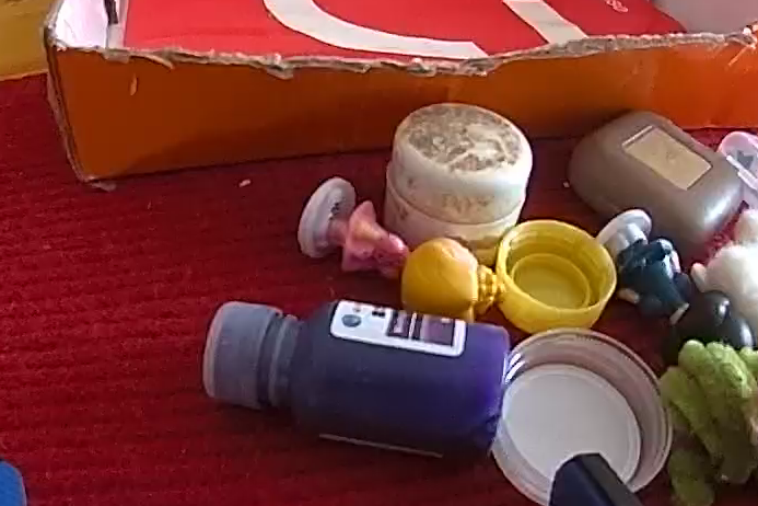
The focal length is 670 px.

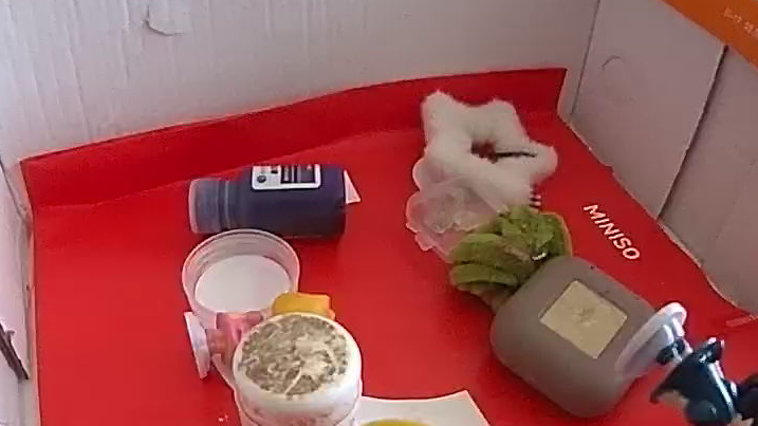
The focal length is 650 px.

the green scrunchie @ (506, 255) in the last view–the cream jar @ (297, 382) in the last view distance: 0.089 metres
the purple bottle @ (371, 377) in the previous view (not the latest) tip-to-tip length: 0.057 metres
